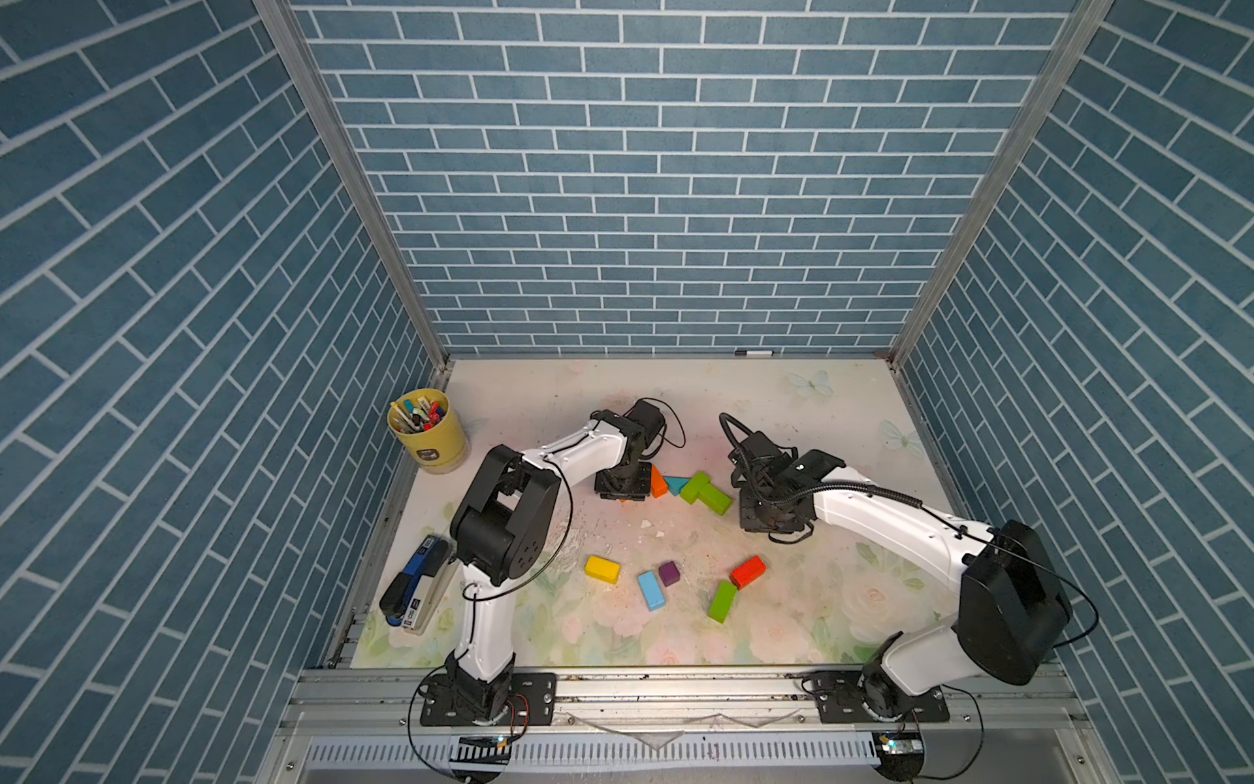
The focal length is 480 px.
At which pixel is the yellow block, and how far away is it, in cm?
(607, 571), 87.1 cm
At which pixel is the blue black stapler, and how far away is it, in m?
(410, 600), 0.813 m
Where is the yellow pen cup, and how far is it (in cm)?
(424, 420), 98.2 cm
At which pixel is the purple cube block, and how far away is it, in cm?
(669, 574), 86.5 cm
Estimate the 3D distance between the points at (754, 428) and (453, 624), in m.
0.712
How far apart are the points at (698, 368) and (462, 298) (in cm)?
59.2
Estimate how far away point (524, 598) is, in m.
0.856
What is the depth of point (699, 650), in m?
0.804
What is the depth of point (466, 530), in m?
0.541
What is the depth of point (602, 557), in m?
0.890
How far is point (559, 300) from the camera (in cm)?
114.3
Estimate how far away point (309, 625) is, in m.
0.788
